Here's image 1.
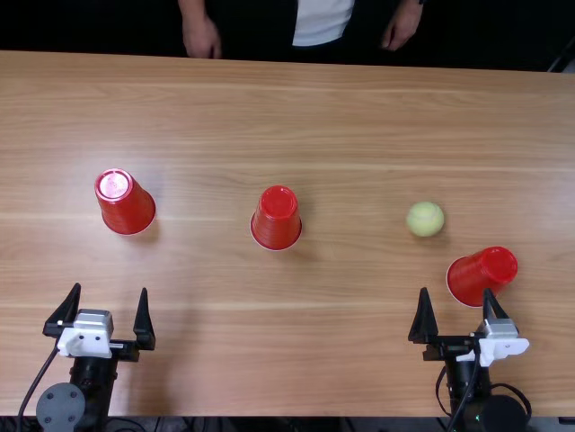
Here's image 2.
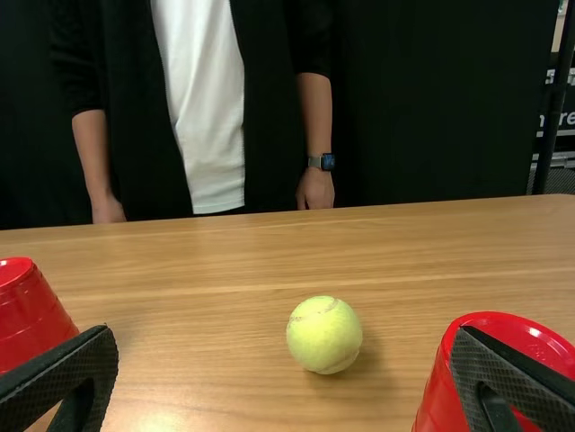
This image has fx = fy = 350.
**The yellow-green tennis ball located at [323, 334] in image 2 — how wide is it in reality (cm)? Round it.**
About 6 centimeters.

